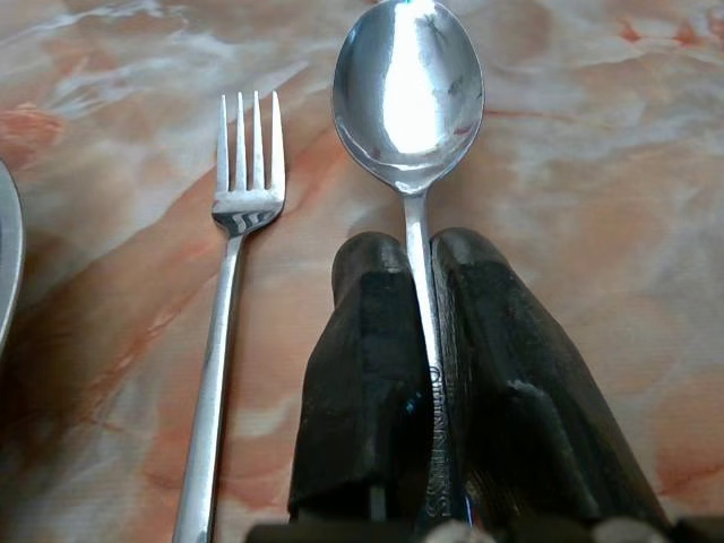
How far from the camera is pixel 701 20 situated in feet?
0.602

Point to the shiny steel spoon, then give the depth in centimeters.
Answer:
(408, 85), 12.8 centimeters

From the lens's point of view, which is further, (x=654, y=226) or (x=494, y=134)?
(x=494, y=134)

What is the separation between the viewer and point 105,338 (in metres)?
0.129

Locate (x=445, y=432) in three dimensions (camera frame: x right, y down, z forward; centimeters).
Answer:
(1.4, 2.6, 7.3)

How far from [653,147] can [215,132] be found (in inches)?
6.27

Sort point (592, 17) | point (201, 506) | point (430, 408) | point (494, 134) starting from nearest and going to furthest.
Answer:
point (430, 408), point (201, 506), point (494, 134), point (592, 17)

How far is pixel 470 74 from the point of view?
0.130m

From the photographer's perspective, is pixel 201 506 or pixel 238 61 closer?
pixel 201 506

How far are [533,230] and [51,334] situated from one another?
14.5 cm

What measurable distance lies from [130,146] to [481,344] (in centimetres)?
16.8

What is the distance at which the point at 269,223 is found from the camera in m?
0.150

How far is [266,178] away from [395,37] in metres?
0.065

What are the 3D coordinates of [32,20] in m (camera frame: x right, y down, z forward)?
(-0.176, -0.134, 0.245)

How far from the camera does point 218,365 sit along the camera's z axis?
4.68 inches

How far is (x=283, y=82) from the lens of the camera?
19.5 cm

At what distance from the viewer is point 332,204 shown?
0.491ft

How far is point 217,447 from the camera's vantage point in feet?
0.353
